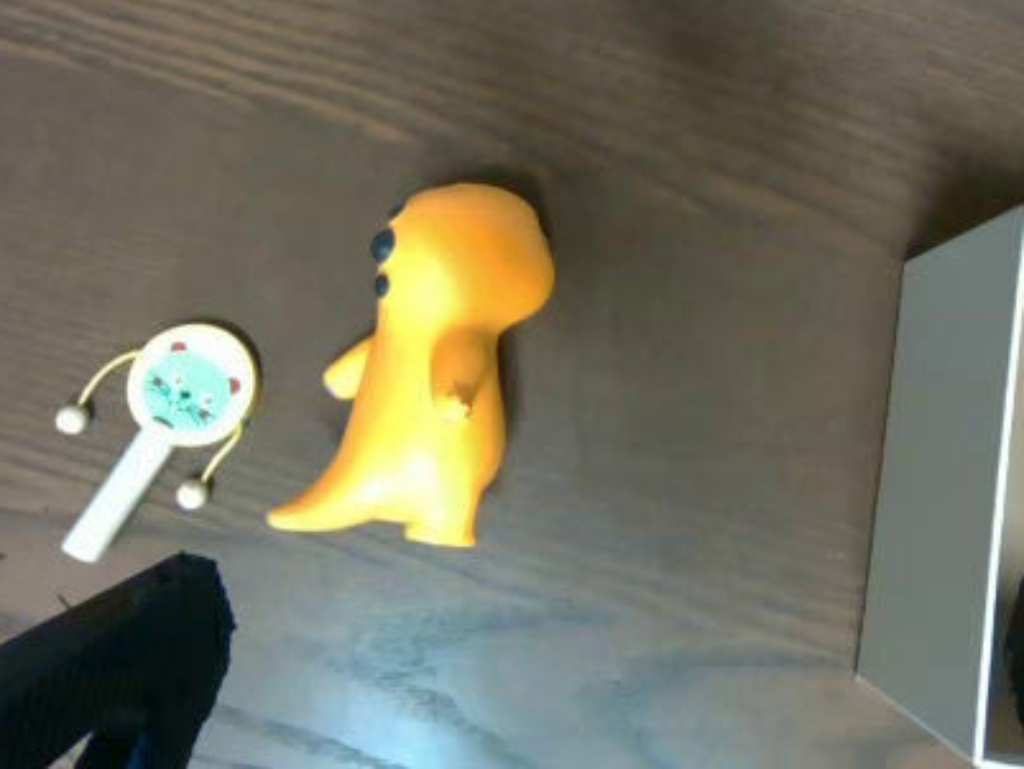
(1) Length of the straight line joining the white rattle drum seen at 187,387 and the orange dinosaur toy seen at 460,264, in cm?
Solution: About 13.3cm
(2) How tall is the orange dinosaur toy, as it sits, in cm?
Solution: About 8.3cm
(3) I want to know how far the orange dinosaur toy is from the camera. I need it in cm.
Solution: About 30.6cm
